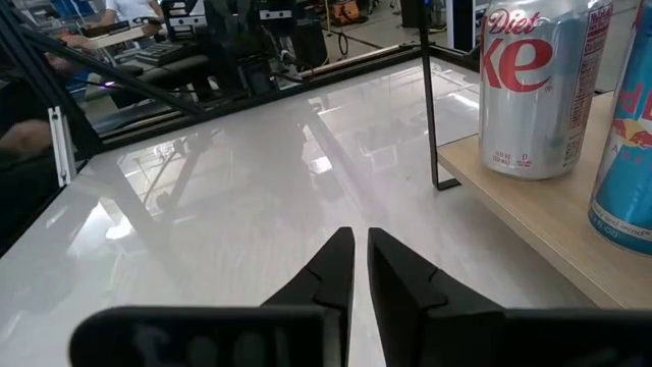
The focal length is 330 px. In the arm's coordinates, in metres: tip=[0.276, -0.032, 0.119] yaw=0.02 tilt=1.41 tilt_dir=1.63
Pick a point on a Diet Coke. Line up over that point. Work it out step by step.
Diet Coke: pixel (544, 35)
Where the gripper would land: below the image
Offset right in the image ≈ 0.115 m
Offset up in the image ≈ 0.111 m
Image right, in the arm's axes = (cos(yaw), sin(yaw)) = (cos(0.02), sin(0.02)) = (1.000, 0.020)
Image up, in the arm's axes = (-sin(yaw), cos(yaw)) = (-0.020, 1.000)
Move = offset right * image right + offset up * image up = 0.115 * (1.000, 0.020) + 0.111 * (-0.020, 1.000) = (0.113, 0.113) m
Target = tip + move = (0.276, -0.032) + (0.113, 0.113) = (0.389, 0.081) m
Length of the move = sqrt(0.113^2 + 0.113^2) = 0.160 m
Lined up before the move (within 0.02 m)? 0.160 >= 0.02, so no
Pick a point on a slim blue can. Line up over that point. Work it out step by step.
Slim blue can: pixel (621, 199)
Where the gripper would land: below the image
Offset right in the image ≈ 0.128 m
Offset up in the image ≈ 0.053 m
Image right, in the arm's axes = (cos(yaw), sin(yaw)) = (cos(0.02), sin(0.02)) = (1.000, 0.020)
Image up, in the arm's axes = (-sin(yaw), cos(yaw)) = (-0.020, 1.000)
Move = offset right * image right + offset up * image up = 0.128 * (1.000, 0.020) + 0.053 * (-0.020, 1.000) = (0.127, 0.056) m
Target = tip + move = (0.276, -0.032) + (0.127, 0.056) = (0.403, 0.024) m
Length of the move = sqrt(0.127^2 + 0.056^2) = 0.139 m
Lined up before the move (within 0.02 m)? 0.139 >= 0.02, so no
